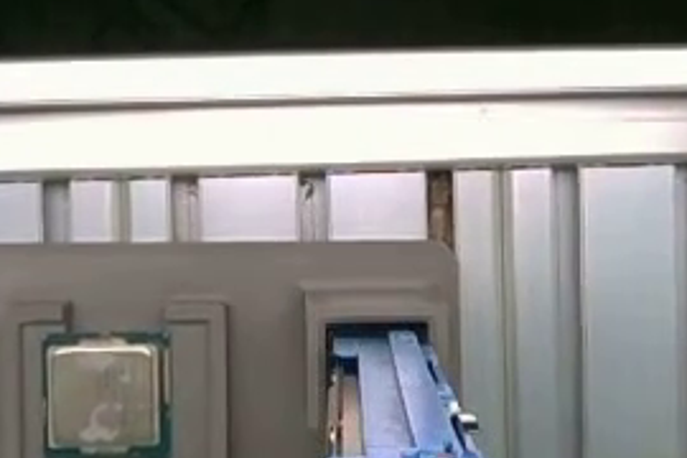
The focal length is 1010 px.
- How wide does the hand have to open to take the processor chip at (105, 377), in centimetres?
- 3.4 centimetres.
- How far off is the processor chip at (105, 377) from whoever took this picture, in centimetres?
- 29.2 centimetres.
